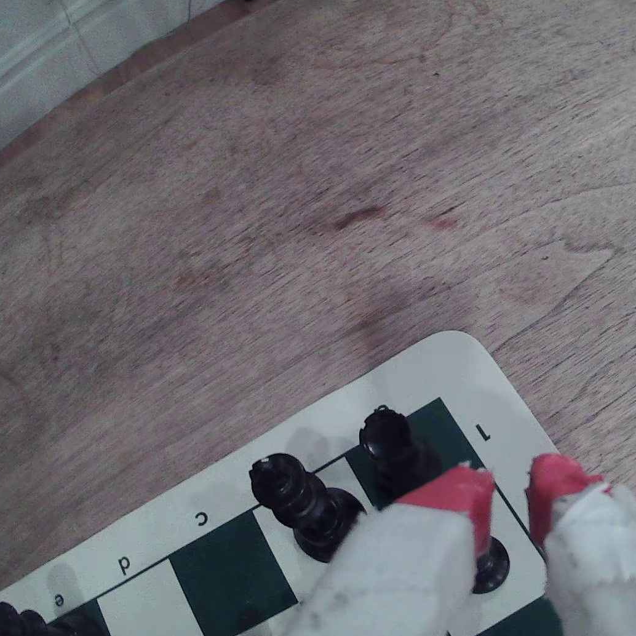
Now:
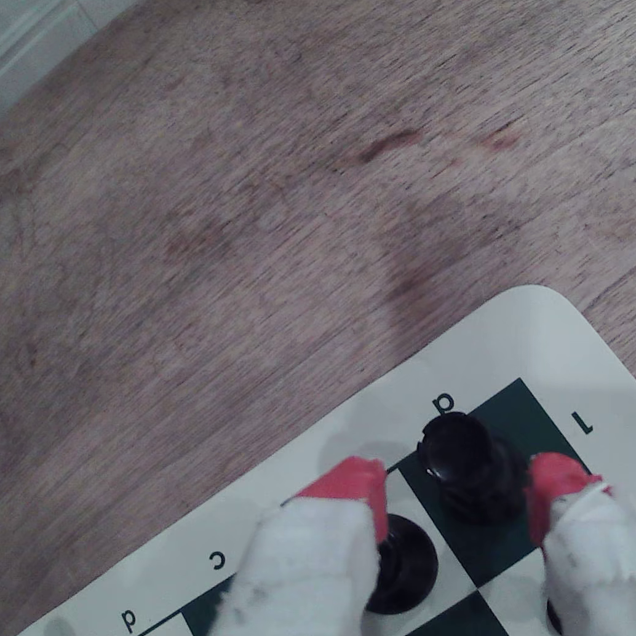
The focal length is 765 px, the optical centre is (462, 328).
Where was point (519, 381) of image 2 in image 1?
[439, 399]
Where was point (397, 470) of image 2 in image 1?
[344, 458]
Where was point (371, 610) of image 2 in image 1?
[312, 556]
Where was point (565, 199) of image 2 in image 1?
[488, 269]
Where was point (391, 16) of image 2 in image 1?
[370, 111]
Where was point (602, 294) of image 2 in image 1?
[507, 341]
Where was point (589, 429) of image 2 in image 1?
[487, 437]
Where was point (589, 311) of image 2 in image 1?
[496, 353]
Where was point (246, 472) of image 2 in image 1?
[230, 453]
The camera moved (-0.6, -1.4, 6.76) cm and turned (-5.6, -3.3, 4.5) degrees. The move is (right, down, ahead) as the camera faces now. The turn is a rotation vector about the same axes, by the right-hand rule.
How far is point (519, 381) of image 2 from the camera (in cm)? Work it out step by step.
Match in image 1: (439, 399)
Lens distortion: small
With the camera's turn undone = (439, 399) rotated by (5.6, 3.3, -4.5) degrees = (486, 324)
Parallax in y = 324 - 381 = -57 px
Pixels from centre = 324 - 328 = -4 px
Depth = (focal length * move down - pixels from centre * move ahead) / parallax = (765 * (-1.4) - (-4) * 6.76) / (-57) = (-1071 - (-27.04)) / (-57) = -1043.96 / (-57) = 18.3 cm
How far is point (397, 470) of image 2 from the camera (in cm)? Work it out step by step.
Match in image 1: (344, 458)
Lens distortion: small
With the camera's turn undone = (344, 458) rotated by (5.6, 3.3, -4.5) degrees = (397, 388)
Parallax in y = 388 - 470 = -82 px
Pixels from centre = 388 - 328 = 60 px
Depth = (focal length * move down - pixels from centre * move ahead) / parallax = (765 * (-1.4) - 60 * 6.76) / (-82) = (-1071 - 405.6) / (-82) = -1476.6 / (-82) = 18.0 cm
